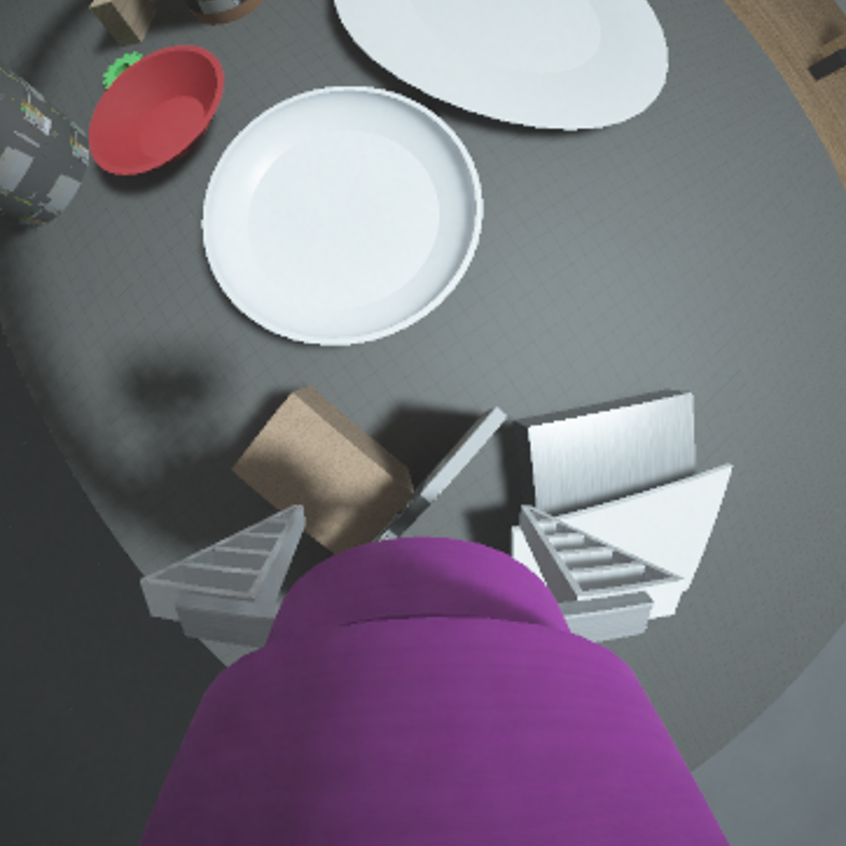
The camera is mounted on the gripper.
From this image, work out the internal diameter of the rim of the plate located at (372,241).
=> 0.156 metres
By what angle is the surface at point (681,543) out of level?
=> 20°
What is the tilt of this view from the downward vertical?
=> 10°
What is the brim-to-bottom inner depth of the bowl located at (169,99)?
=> 0.032 metres
